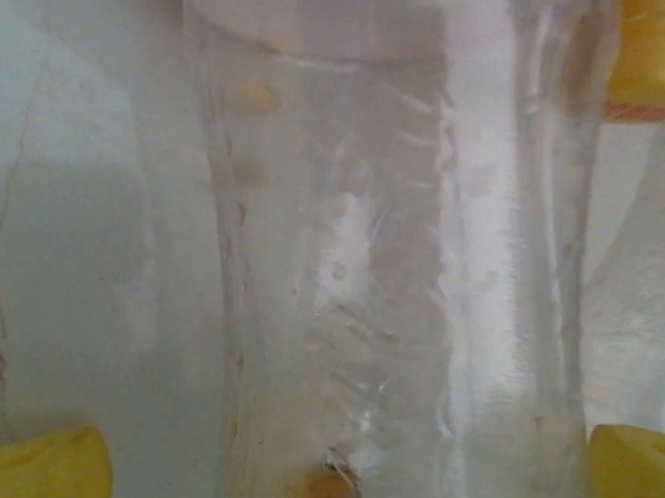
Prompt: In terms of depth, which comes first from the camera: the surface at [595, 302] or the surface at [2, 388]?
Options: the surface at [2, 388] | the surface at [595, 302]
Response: the surface at [2, 388]

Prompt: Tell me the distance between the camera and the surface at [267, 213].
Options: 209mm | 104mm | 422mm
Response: 104mm

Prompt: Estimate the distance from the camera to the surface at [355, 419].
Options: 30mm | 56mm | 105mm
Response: 105mm

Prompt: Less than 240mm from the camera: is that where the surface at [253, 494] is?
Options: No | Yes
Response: Yes

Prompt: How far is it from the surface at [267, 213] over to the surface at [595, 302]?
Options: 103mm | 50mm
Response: 103mm

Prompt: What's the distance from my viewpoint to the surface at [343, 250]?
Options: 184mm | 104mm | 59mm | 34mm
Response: 104mm

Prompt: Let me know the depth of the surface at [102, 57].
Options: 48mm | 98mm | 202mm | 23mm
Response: 98mm

